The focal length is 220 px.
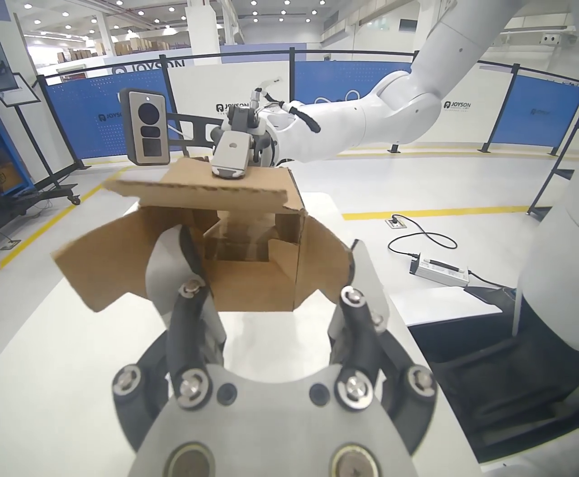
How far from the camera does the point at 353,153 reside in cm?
309.5

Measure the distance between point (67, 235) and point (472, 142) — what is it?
494.3 centimetres

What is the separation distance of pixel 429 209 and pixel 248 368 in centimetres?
209.3

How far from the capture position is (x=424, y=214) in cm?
173.3

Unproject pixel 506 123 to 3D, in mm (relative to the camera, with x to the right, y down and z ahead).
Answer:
(3258, -1695, 2761)

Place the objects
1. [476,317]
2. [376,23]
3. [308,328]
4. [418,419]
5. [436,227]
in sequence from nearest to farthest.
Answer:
[418,419] < [308,328] < [476,317] < [436,227] < [376,23]

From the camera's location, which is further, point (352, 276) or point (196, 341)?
point (352, 276)

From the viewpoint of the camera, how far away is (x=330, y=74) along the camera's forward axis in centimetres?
247.3

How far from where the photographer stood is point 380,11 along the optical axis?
3958 mm

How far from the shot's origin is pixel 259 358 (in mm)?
281

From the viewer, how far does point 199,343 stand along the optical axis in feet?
0.226

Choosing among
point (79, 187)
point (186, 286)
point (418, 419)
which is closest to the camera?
point (418, 419)

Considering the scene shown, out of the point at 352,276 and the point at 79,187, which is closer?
the point at 352,276

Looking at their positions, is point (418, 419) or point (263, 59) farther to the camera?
point (263, 59)

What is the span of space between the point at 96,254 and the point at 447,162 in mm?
3607

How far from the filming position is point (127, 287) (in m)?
0.102

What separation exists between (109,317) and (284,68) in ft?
9.761

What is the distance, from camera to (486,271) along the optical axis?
4.009ft

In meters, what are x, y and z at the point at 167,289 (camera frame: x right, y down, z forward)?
(-0.044, 0.019, 0.086)

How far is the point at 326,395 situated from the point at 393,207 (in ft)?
6.801

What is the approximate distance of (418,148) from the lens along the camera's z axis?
10.498 ft

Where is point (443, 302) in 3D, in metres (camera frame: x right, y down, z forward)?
(0.511, 0.183, 0.641)

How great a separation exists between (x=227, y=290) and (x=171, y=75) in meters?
3.195
